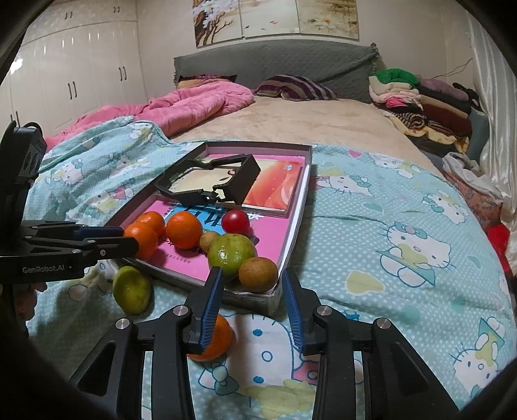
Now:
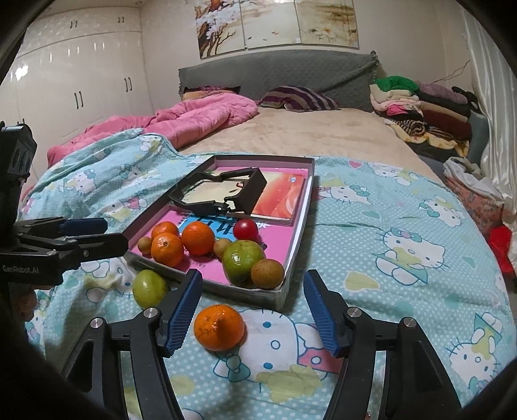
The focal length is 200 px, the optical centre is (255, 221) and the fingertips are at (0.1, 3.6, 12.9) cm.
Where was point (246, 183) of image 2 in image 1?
[238, 170]
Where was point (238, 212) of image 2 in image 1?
[228, 202]
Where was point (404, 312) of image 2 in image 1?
[411, 318]
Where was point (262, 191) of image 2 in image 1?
[255, 179]
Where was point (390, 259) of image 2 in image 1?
[395, 258]
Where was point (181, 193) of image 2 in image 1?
[168, 182]
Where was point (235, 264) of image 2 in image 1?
[222, 262]
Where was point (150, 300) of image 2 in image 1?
[130, 299]
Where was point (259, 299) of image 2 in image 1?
[249, 303]
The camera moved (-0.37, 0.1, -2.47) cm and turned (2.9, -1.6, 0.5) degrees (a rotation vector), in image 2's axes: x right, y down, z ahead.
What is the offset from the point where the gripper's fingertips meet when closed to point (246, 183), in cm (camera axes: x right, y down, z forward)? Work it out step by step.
Match in image 1: (238, 170)
Lens distortion: small
Corrected for the turn = (238, 170) rotated by (-2.9, 1.6, -0.5) degrees = (243, 181)
Shift in x = 243 - 246 = -3 px, too small to triangulate
Estimated depth ≈ 28.9 cm
Right of the camera = (x - centre x) · depth / focal length = (246 - 255) · 28.9 / 200 = -1.3 cm
Down from the camera = (y - centre y) · depth / focal length = (183 - 221) · 28.9 / 200 = -5.5 cm
From the fingertips = (right, down, depth) - fingertips = (-1.3, -5.5, 28.9) - (0.1, 3.6, 12.9) = (-1.4, -9.1, 16.0) cm
Between the fingers? no
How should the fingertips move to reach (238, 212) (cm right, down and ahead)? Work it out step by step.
Match in image 1: (228, 202)
Lens distortion: small
Corrected for the turn = (228, 202) rotated by (-2.9, 1.6, -0.5) degrees = (234, 212)
Shift in x = 234 - 238 = -4 px, too small to triangulate
Estimated depth ≈ 27.6 cm
Right of the camera = (x - centre x) · depth / focal length = (238 - 255) · 27.6 / 200 = -2.3 cm
Down from the camera = (y - centre y) · depth / focal length = (212 - 221) · 27.6 / 200 = -1.2 cm
From the fingertips = (right, down, depth) - fingertips = (-2.3, -1.2, 27.6) - (0.1, 3.6, 12.9) = (-2.4, -4.8, 14.7) cm
Between the fingers? no
